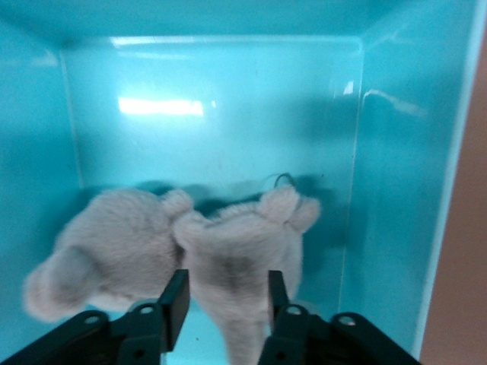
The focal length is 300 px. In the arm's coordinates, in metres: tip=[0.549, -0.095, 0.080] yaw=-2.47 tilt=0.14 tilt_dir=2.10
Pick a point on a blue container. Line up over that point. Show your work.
Blue container: at (207, 98)
Where the gripper would land: (228, 287)
Error right in the image ≈ -0.017 m
Error up in the image ≈ 0.112 m
Image right, in the arm's axes = (cos(yaw), sin(yaw)) = (cos(-2.47), sin(-2.47)) = (-0.783, -0.622)
Image up, in the arm's axes = (-sin(yaw), cos(yaw)) = (0.622, -0.783)
Move = error right · image right + error up · image up = -0.017 · (-0.783, -0.622) + 0.112 · (0.622, -0.783) = (0.083, -0.077) m
Goal = tip + move = (0.549, -0.095) + (0.083, -0.077) = (0.632, -0.172) m
Distance to move = √(0.083² + (-0.077)²) = 0.113 m
Lined up to begin with (within 0.02 m)? 0.113 ≥ 0.02, so no
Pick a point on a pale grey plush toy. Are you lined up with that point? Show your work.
Pale grey plush toy: at (116, 258)
Where the gripper would land: (228, 287)
Error right in the image ≈ -0.071 m
Error up in the image ≈ 0.014 m
Image right, in the arm's axes = (cos(yaw), sin(yaw)) = (cos(-2.47), sin(-2.47)) = (-0.783, -0.622)
Image up, in the arm's axes = (-sin(yaw), cos(yaw)) = (0.622, -0.783)
Move = error right · image right + error up · image up = -0.071 · (-0.783, -0.622) + 0.014 · (0.622, -0.783) = (0.064, 0.033) m
Goal = tip + move = (0.549, -0.095) + (0.064, 0.033) = (0.613, -0.062) m
Distance to move = √(0.064² + 0.033²) = 0.072 m
Lined up (within 0.02 m)? 0.072 ≥ 0.02, so no
